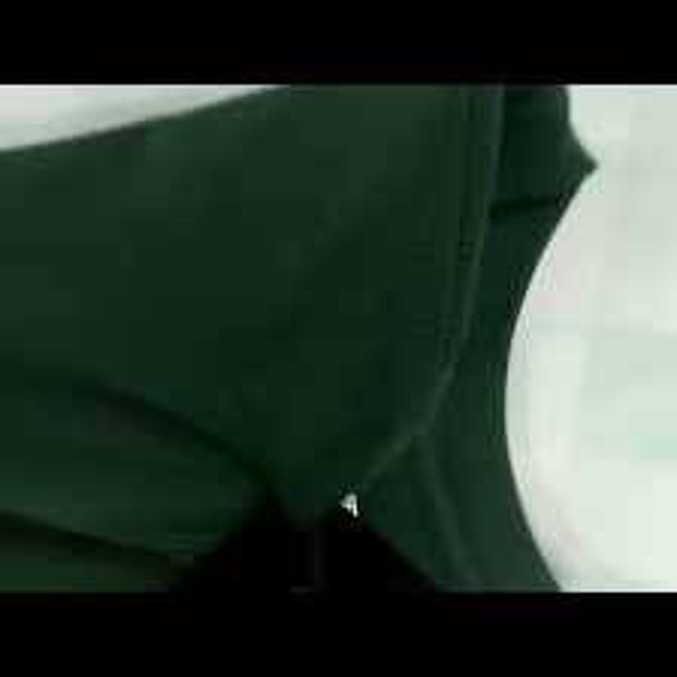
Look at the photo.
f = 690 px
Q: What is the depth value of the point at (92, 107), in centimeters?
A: 21.2cm
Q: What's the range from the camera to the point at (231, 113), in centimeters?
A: 21.0cm
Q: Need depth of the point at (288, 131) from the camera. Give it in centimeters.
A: 20.8cm
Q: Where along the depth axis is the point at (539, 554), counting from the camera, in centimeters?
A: 22.3cm
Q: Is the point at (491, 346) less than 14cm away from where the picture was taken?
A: no
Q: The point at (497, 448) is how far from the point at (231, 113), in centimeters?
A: 13.2cm
